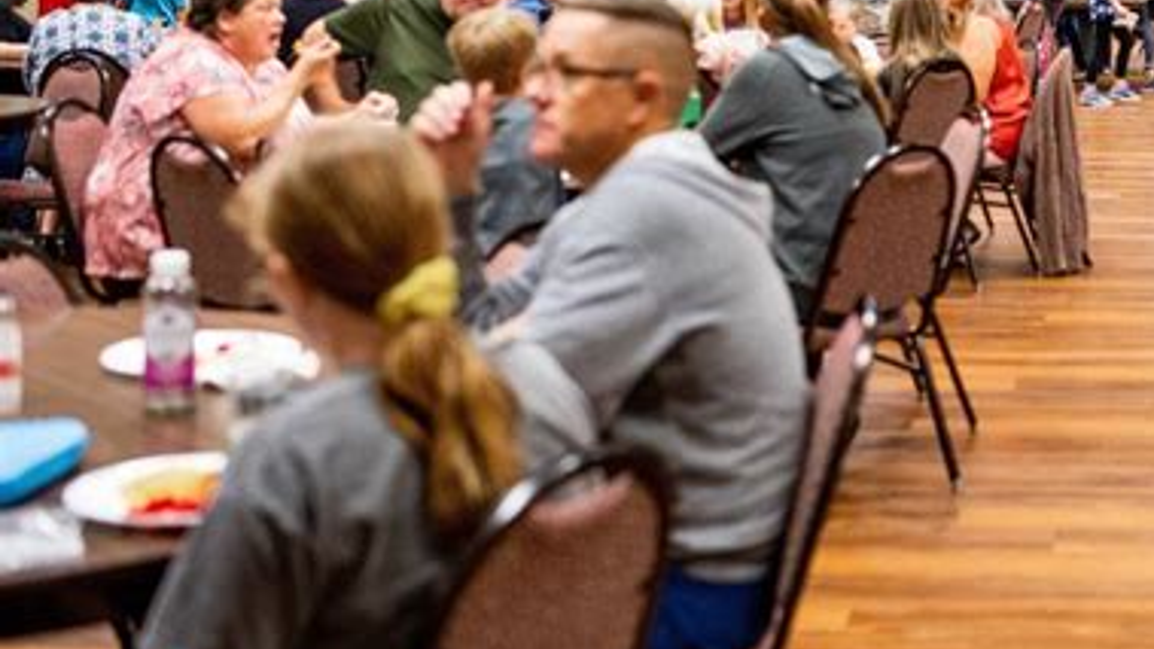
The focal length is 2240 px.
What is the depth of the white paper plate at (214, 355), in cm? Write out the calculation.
Edges: (97, 361), (319, 361)
Actual size ≈ 31.0 cm
Apparent size = 319 - 97 = 222 px
Depth = focal length × actual size / apparent size = 2240 × 31.0 / 222 = 312.8 cm
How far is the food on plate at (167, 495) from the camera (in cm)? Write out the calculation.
Edges: (127, 492), (214, 495)
Actual size ≈ 9.6 cm
Apparent size = √((214 - 127)² + (495 - 492)²) = 87 px
Depth = focal length × actual size / apparent size = 2240 × 9.6 / 87 = 247.2 cm
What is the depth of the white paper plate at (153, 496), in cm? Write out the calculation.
Edges: (60, 498), (218, 487)
Actual size ≈ 17.4 cm
Apparent size = √((218 - 60)² + (498 - 487)²) = 158 px
Depth = focal length × actual size / apparent size = 2240 × 17.4 / 158 = 246.7 cm
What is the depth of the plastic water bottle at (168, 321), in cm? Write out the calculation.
Edges: (168, 247), (168, 414)
Actual size ≈ 21.8 cm
Apparent size = 414 - 247 = 167 px
Depth = focal length × actual size / apparent size = 2240 × 21.8 / 167 = 292.4 cm
